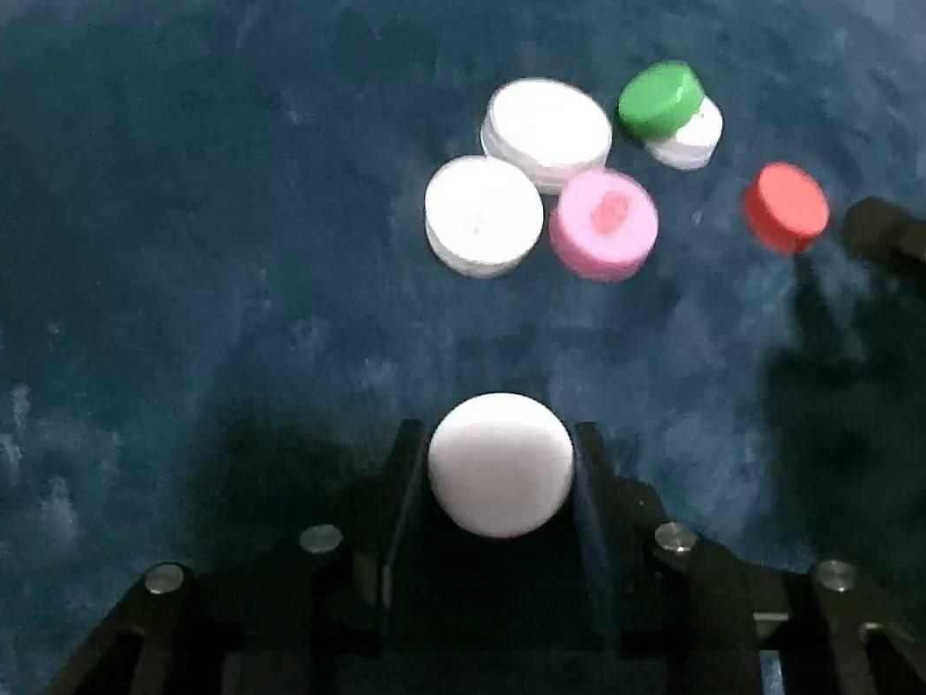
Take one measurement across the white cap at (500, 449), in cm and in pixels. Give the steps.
Real size ≈ 3.1 cm
Edge pixels: (500, 393), (500, 538)
Size in the image = 538 − 393 = 145 px
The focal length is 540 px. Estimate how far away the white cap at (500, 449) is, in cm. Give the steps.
Distance = focal length × real size ÷ size in the image = 540 × 3.1 ÷ 145 = 11.5 cm
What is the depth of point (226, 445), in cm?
11.3
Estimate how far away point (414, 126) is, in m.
0.159
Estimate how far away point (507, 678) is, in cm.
10.6
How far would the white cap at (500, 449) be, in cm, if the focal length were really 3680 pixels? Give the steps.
Distance = focal length × real size ÷ size in the image = 3680 × 3.1 ÷ 145 = 78.7 cm
